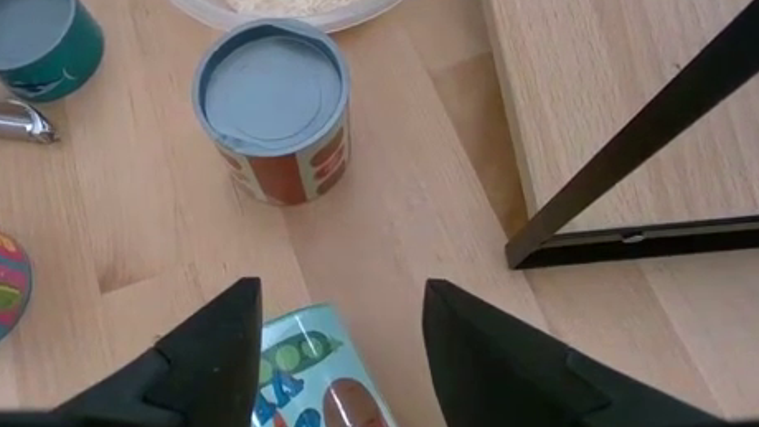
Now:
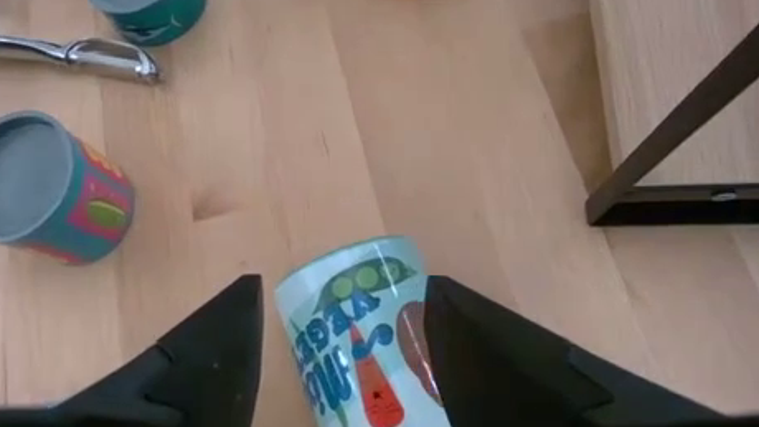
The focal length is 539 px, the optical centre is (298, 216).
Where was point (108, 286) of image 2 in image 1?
[4, 373]
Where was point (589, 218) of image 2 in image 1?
[511, 262]
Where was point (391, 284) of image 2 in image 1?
[316, 362]
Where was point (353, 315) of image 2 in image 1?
[276, 402]
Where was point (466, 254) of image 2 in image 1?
[392, 309]
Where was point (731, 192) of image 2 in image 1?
[640, 234]
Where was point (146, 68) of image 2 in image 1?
[37, 127]
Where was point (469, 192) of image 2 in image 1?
[390, 242]
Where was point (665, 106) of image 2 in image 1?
[572, 151]
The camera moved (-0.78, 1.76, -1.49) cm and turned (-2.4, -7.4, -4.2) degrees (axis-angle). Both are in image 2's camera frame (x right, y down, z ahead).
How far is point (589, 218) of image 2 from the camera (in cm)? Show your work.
Match in image 1: (511, 262)
Lens distortion: small
With the camera's turn undone = (511, 262) rotated by (2.4, 7.4, 4.2) degrees = (592, 260)
Shift in y = 260 - 218 = 42 px
Pixels from centre = 260 - 216 = 44 px
Depth = (focal length * move down - pixels from centre * move ahead) / shift = (539 * 1.76 - 44 * (-1.49)) / 42 = (948.64 - (-65.56)) / 42 = 1014.2 / 42 = 24.1 cm
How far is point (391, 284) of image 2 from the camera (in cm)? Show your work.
Match in image 1: (316, 362)
Lens distortion: small
With the camera's turn undone = (316, 362) rotated by (2.4, 7.4, 4.2) degrees = (376, 343)
Shift in y = 343 - 284 = 59 px
Pixels from centre = 343 - 216 = 127 px
Depth = (focal length * move down - pixels from centre * move ahead) / shift = (539 * 1.76 - 127 * (-1.49)) / 59 = (948.64 - (-189.23)) / 59 = 1137.87 / 59 = 19.3 cm
